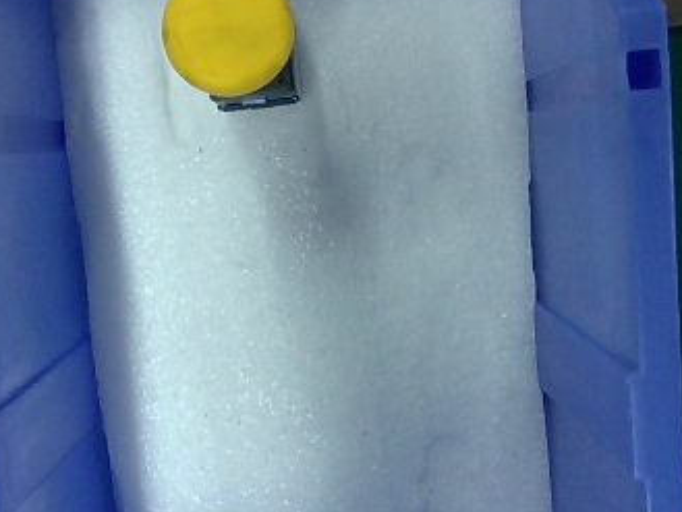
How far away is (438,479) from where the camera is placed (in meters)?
0.365

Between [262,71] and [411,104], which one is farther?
[411,104]

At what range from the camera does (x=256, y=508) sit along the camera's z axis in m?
0.364

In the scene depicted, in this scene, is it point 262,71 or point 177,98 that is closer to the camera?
point 262,71

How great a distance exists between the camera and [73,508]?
1.074ft

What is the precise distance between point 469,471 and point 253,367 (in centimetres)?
9.0

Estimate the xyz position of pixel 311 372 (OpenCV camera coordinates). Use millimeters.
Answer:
(-11, 43, 359)

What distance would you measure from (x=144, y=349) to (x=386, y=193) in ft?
0.351

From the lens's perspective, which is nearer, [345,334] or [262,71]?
[262,71]

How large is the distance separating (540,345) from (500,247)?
3.8 cm

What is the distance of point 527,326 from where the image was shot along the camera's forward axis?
1.181ft

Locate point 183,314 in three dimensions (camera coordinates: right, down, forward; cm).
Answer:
(-5.8, 2.1, 35.6)

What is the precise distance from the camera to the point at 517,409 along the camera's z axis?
1.192 ft

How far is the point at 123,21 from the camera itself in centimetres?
34.6

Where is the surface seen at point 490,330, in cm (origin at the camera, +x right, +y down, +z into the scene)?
(5.5, 2.8, 36.0)

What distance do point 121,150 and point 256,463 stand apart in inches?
4.99

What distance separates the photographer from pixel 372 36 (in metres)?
0.347

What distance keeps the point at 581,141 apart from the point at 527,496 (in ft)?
0.483

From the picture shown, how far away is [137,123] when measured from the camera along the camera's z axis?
13.75 inches

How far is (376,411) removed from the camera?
0.361 meters
